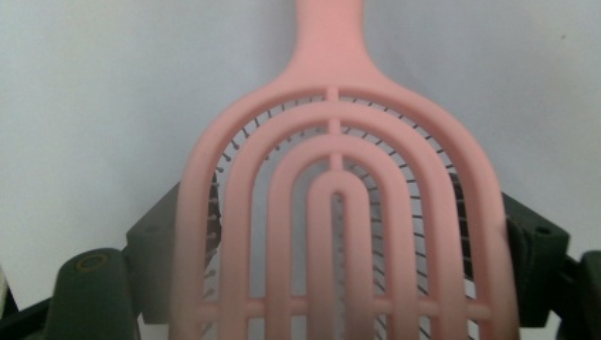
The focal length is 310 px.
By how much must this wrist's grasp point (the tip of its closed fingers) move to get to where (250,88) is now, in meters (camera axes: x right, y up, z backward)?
(-0.032, 0.044, -0.031)

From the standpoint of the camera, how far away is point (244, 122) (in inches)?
2.86

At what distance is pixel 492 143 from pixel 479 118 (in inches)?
0.49

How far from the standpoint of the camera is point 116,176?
0.14m

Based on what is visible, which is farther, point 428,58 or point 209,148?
point 428,58

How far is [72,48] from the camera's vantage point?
0.15m

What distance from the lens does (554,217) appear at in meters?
0.13

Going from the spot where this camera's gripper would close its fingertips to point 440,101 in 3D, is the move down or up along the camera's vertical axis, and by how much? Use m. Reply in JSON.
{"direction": "up", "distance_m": 0.037}

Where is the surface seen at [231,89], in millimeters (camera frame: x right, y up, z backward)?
(-32, 37, -143)

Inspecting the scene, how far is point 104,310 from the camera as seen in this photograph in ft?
0.17

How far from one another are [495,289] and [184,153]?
12.6 cm

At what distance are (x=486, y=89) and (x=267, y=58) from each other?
10.1cm

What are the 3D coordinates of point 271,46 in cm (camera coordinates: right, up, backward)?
(-1.3, 5.8, -14.4)

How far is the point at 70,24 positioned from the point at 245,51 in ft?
0.29

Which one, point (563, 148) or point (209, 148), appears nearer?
point (209, 148)

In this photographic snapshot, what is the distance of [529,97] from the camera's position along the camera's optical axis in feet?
0.45

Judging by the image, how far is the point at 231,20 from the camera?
0.481ft

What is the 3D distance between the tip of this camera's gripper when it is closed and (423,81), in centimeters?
7.1

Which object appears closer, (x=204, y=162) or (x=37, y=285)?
(x=204, y=162)

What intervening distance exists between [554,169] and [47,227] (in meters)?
0.23

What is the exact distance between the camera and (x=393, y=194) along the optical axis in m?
0.07

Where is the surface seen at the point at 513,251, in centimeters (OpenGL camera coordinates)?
(4.7, -1.8, -6.8)

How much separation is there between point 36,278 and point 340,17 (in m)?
0.17

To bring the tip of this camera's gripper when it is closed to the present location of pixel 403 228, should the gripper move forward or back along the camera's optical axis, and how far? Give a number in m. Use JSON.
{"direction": "back", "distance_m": 0.050}

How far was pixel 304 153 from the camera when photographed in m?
0.07
